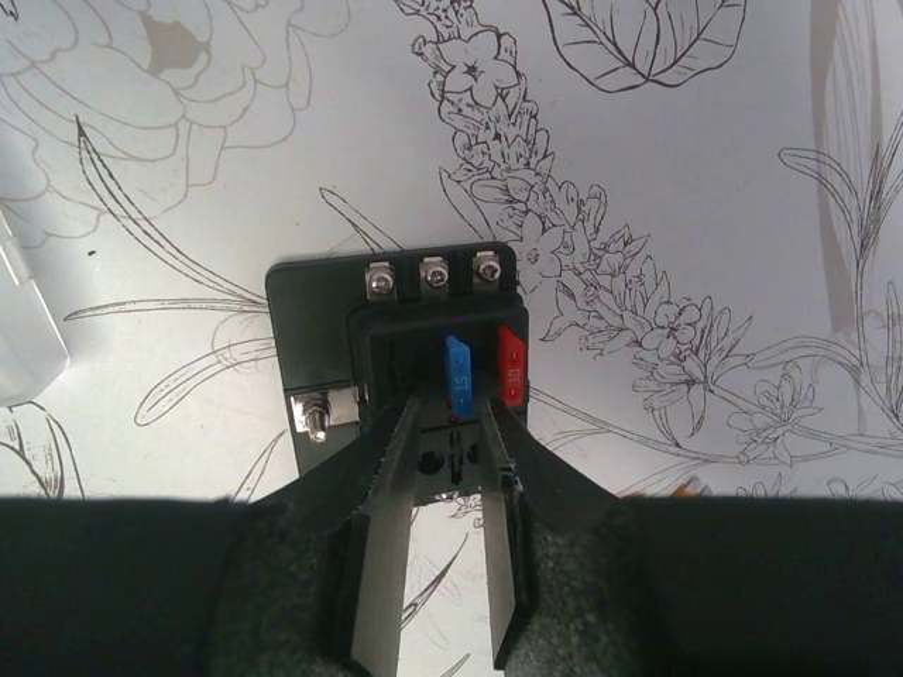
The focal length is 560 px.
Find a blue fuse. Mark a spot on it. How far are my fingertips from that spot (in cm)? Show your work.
Where the fingertips would meet: pixel (434, 409), depth ≈ 14.9 cm
Blue fuse: pixel (459, 377), depth ≈ 14.3 cm
Ahead = object depth − fingertip depth = 14.3 − 14.9 = -0.6 cm
Right of the fingertips ≈ 0.6 cm
Down from the fingertips ≈ -0.9 cm
Total distance = √(ahead² + right² + down²) = √((-0.6)² + 0.6² + (-0.9)²) = 1.2 cm
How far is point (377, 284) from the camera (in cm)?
14.9
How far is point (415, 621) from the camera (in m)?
0.210
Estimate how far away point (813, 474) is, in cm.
24.4
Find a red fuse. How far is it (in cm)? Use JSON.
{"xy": [512, 351], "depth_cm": 14.6}
